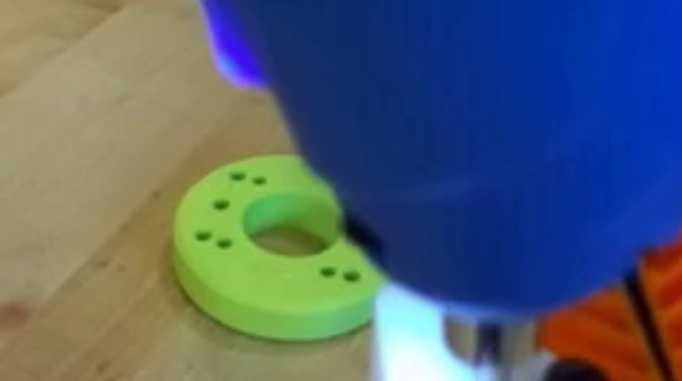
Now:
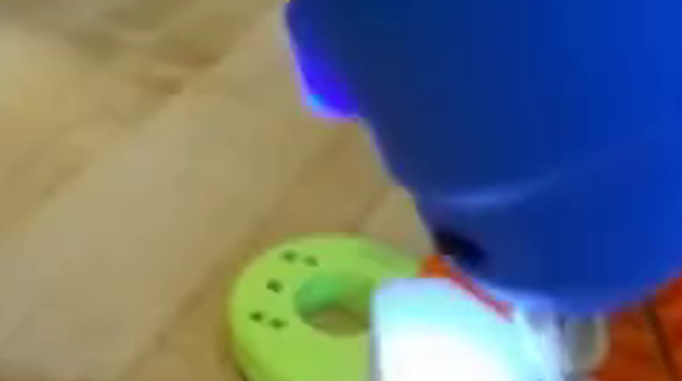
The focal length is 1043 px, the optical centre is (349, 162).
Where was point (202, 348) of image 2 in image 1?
[143, 269]
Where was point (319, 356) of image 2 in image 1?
[267, 277]
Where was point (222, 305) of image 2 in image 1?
[165, 224]
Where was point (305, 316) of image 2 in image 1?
[253, 237]
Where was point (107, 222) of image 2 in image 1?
[42, 139]
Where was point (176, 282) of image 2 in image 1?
[115, 202]
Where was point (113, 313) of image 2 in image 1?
[48, 233]
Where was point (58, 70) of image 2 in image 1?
out of view
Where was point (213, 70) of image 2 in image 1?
out of view
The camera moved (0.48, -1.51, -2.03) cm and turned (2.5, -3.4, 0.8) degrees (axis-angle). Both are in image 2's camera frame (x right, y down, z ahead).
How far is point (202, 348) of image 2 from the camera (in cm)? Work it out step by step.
Match in image 1: (143, 269)
Lens distortion: small
Without the rotation = (143, 269) rotated by (-2.5, 3.4, -0.8) degrees = (208, 316)
Parallax in y = 316 − 348 = -32 px
Pixels from centre = 316 − 162 = 154 px
Depth = (focal length × move down − pixels from centre × move ahead) ÷ parallax = (1043 × (-1.51) − 154 × (-2.03)) ÷ (-32) = (-1574.93 − (-312.62)) ÷ (-32) = -1262.31 ÷ (-32) = 39.4 cm
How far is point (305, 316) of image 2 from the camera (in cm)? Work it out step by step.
Match in image 1: (253, 237)
Lens distortion: small
Without the rotation = (253, 237) rotated by (-2.5, 3.4, -0.8) degrees = (316, 283)
Parallax in y = 283 − 316 = -33 px
Pixels from centre = 283 − 162 = 121 px
Depth = (focal length × move down − pixels from centre × move ahead) ÷ parallax = (1043 × (-1.51) − 121 × (-2.03)) ÷ (-33) = (-1574.93 − (-245.63)) ÷ (-33) = -1329.3 ÷ (-33) = 40.3 cm
